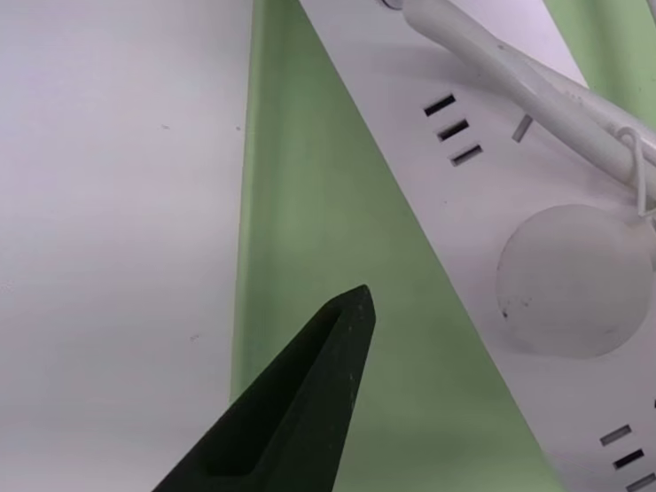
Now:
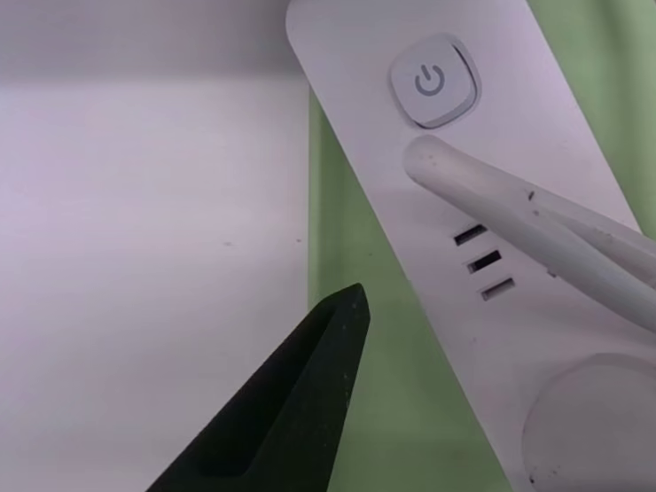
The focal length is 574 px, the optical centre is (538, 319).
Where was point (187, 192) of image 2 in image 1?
[92, 63]
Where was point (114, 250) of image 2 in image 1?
[9, 118]
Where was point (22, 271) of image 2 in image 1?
out of view
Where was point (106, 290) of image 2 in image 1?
[0, 160]
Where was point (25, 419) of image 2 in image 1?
out of view
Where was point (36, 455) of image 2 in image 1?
out of view
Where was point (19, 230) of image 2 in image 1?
out of view
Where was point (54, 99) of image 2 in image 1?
out of view
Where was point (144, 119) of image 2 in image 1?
out of view
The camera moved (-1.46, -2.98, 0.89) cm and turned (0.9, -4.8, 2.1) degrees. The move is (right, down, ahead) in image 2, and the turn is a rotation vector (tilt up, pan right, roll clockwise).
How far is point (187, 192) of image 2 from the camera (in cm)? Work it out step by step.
In image 1: (92, 63)
Lens distortion: too large to triangulate
Estimated depth ≈ 16.7 cm
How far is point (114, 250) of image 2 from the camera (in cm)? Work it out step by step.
In image 1: (9, 118)
Lens distortion: small
Corrected for the turn = (9, 118) rotated by (-0.9, 4.8, -2.1) degrees = (88, 159)
Shift in y = 159 - 250 = -91 px
Pixels from centre = 159 - 319 = -160 px
Depth = (focal length × move down - pixels from centre × move ahead) / shift = (574 × (-2.98) - (-160) × 0.89) / (-91) = (-1710.52 - (-142.4)) / (-91) = -1568.12 / (-91) = 17.2 cm
